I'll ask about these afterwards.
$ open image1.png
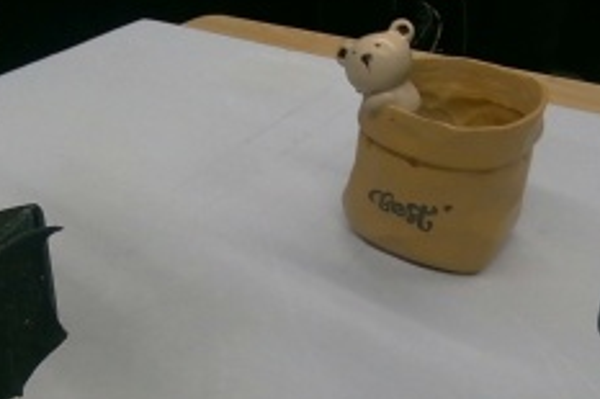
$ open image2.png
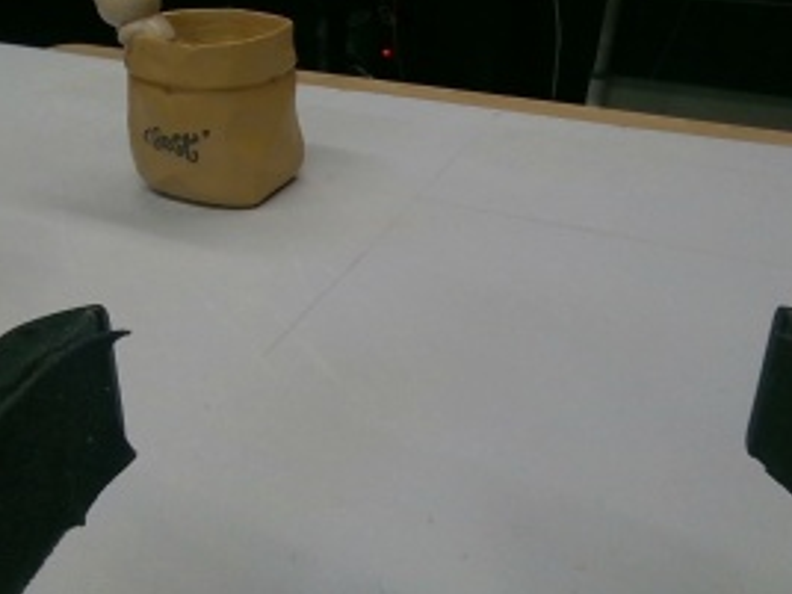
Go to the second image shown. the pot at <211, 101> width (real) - 3 inches
